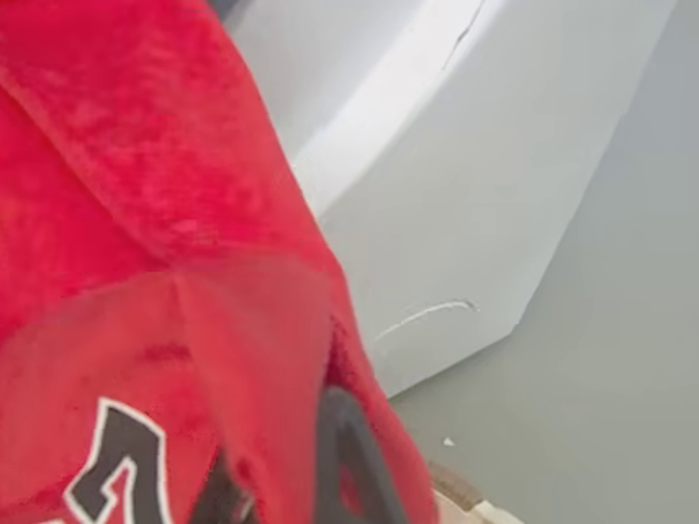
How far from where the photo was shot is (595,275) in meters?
0.63

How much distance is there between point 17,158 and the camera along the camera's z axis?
21.5 centimetres

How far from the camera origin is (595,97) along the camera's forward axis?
0.35 meters

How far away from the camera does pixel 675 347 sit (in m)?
0.60

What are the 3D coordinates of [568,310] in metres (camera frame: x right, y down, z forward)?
(0.162, 0.037, 0.612)

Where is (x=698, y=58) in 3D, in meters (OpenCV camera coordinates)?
(0.310, -0.180, 0.762)

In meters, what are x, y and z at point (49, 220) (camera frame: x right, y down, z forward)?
(-0.078, -0.011, 0.210)

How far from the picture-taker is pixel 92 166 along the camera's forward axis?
202 millimetres

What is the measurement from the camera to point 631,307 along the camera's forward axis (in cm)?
61.6

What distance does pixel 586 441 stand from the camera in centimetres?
55.4

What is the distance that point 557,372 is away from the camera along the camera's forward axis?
584mm

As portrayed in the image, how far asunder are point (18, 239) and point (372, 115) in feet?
0.47

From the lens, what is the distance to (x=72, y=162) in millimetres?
204
